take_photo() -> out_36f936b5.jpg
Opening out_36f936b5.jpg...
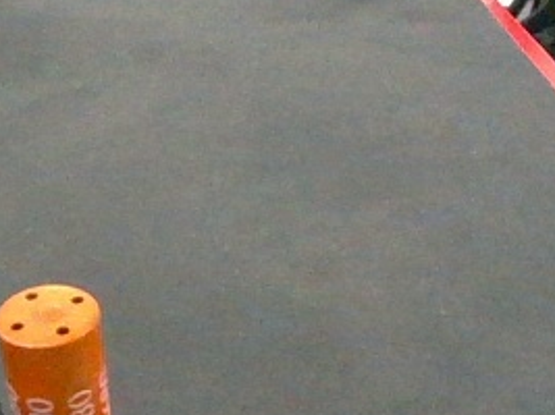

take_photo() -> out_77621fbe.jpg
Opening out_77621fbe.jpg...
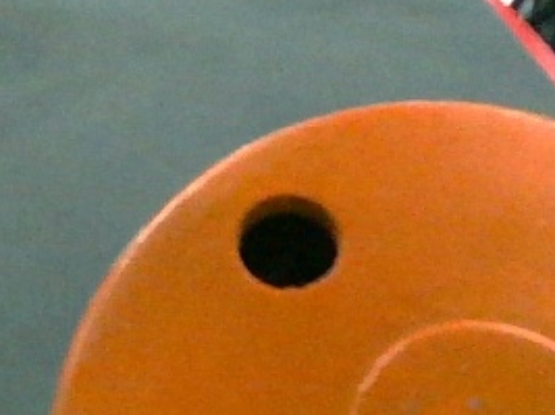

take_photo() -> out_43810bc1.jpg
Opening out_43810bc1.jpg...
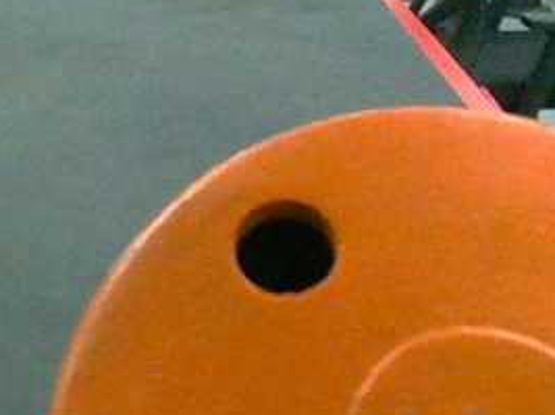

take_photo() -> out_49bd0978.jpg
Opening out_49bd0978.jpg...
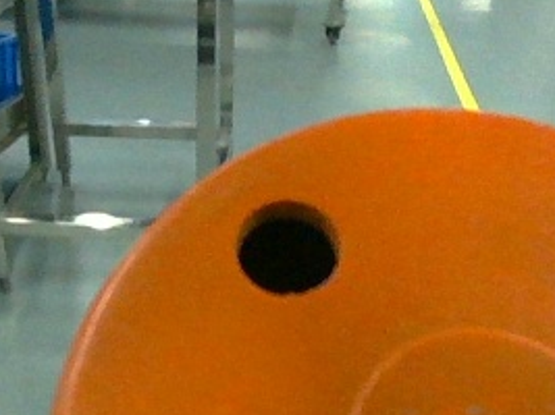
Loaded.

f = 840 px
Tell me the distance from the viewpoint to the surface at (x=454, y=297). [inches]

3.0 inches.

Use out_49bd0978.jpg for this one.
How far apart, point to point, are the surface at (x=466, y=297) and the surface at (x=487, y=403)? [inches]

0.4 inches.

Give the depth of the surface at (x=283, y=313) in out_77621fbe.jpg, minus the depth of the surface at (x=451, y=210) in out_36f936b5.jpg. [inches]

-22.7 inches.

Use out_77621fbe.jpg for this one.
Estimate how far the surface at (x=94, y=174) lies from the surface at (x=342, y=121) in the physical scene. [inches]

23.9 inches.

